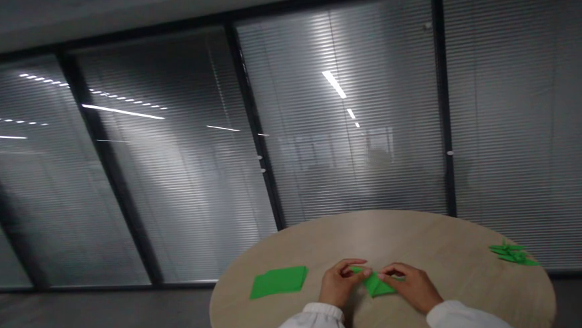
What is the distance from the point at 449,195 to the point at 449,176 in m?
0.15

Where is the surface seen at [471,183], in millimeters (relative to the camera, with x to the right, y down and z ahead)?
(1027, 135, 999)

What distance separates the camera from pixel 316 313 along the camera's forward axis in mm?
307

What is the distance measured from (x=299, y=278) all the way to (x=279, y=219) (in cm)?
94.9

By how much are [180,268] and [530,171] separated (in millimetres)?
2923

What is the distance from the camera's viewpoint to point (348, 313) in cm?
35.7

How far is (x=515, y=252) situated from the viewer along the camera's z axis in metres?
0.37

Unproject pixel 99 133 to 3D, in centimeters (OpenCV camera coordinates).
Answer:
(-118.1, -24.6, 182.5)

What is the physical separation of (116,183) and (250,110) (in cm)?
125.0

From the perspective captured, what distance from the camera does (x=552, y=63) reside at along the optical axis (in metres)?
0.82

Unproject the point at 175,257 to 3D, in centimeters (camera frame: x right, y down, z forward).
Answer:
(-99.1, 111.4, 215.7)

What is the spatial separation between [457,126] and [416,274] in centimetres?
114.1

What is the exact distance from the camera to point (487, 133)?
3.136 ft

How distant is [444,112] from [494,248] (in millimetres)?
940

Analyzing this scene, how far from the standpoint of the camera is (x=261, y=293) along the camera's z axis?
1.621ft

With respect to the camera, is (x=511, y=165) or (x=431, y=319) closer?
(x=431, y=319)

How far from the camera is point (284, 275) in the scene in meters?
0.55

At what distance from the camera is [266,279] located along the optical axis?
0.55 m

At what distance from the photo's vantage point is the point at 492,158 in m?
0.95
